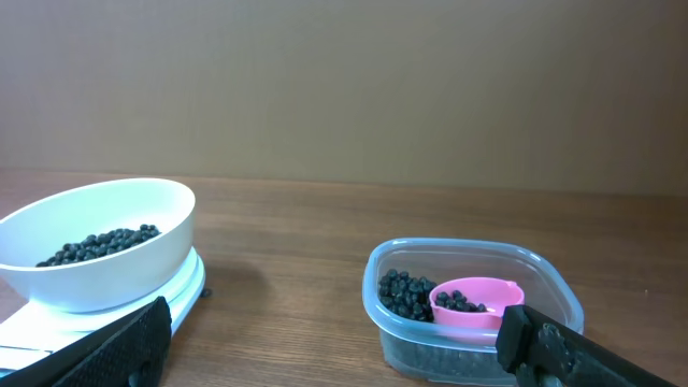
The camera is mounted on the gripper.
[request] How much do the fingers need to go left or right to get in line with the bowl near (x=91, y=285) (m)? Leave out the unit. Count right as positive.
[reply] -0.193
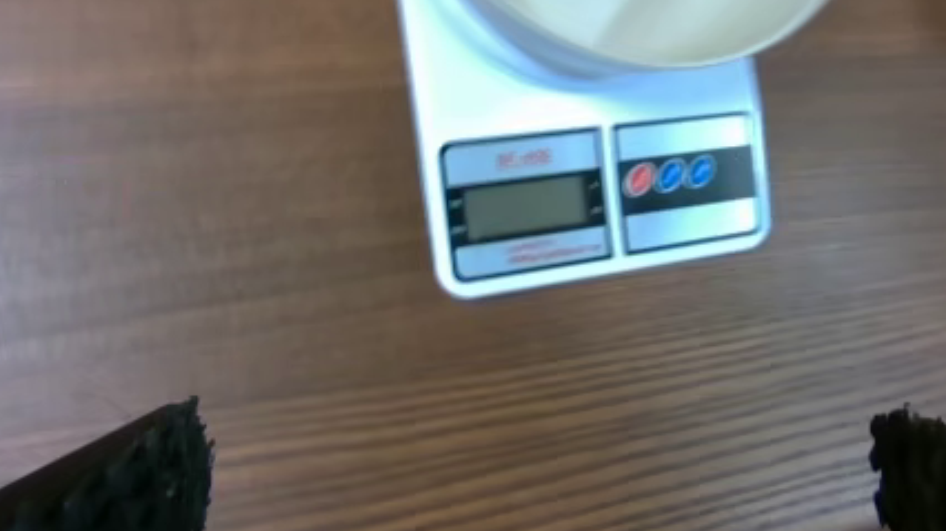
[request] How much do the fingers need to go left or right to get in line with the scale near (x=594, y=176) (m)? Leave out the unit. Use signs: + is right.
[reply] +0.015
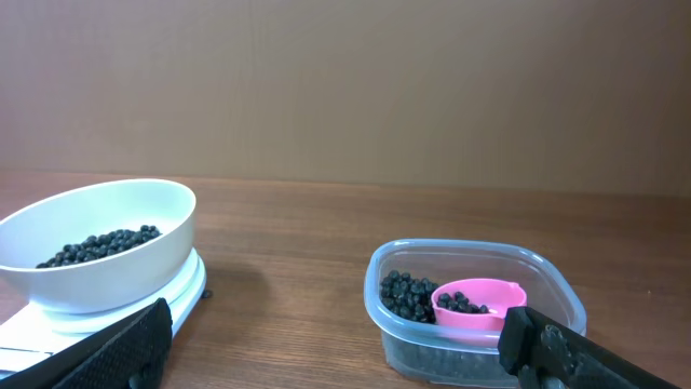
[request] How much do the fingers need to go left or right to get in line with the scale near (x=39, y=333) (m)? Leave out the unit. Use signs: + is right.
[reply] -0.260
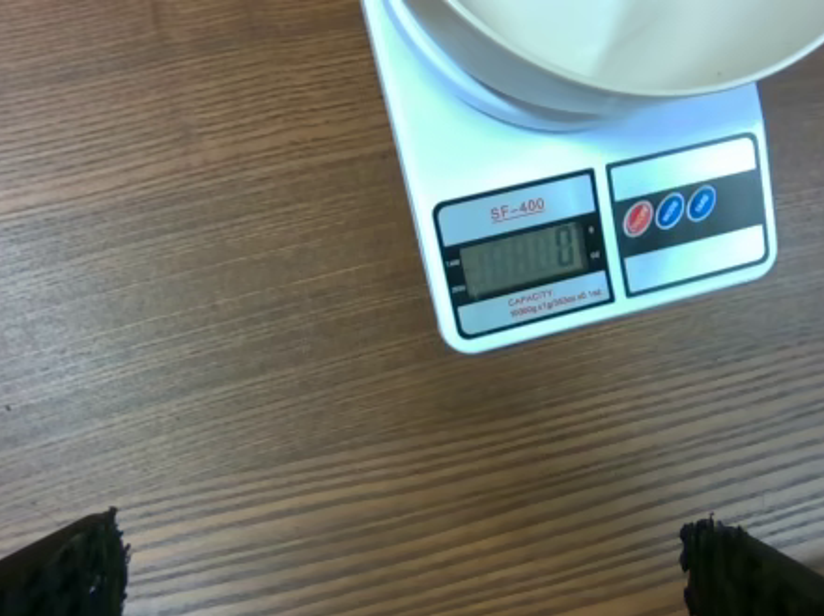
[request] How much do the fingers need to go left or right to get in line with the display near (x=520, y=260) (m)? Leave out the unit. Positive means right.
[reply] +0.041
